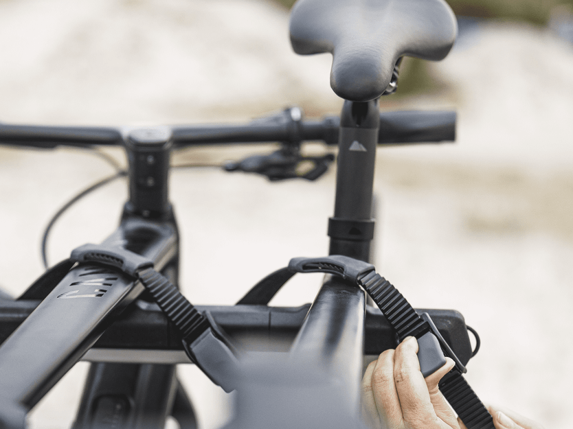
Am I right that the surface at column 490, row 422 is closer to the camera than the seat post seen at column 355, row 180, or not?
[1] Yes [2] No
1
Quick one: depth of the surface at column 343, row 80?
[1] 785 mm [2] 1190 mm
1
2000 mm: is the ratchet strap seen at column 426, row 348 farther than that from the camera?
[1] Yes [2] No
2
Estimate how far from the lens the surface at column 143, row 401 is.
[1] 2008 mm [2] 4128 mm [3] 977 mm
3
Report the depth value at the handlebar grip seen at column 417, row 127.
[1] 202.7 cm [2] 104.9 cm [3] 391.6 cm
2
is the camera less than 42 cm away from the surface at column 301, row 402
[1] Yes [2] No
2
